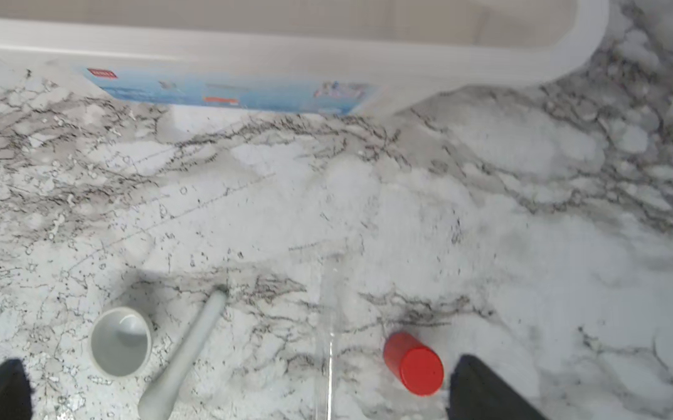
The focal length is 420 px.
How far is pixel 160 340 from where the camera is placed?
31.4 cm

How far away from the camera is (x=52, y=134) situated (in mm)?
298

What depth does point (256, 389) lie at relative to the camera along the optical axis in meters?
0.328

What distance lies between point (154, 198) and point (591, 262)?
13.29 inches

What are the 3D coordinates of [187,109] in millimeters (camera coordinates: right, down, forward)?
(-122, -77, 322)

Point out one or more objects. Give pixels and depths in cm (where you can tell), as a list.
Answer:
- small white mortar (121, 341): 30.5 cm
- thin glass rod (325, 404)

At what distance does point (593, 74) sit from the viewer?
1.288 feet

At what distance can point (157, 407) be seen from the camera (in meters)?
0.298

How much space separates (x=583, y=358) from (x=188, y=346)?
0.948 feet

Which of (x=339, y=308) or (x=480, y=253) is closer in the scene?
(x=339, y=308)

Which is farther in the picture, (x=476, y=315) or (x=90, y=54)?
(x=476, y=315)

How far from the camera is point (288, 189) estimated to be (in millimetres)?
338

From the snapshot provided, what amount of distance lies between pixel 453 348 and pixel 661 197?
0.644 feet

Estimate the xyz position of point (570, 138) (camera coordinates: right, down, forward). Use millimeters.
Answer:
(177, -57, 386)

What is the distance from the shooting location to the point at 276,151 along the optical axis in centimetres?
33.6

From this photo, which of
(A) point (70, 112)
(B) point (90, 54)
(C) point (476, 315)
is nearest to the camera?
(B) point (90, 54)

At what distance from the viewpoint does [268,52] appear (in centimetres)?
16.4

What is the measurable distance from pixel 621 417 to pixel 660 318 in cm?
7.3
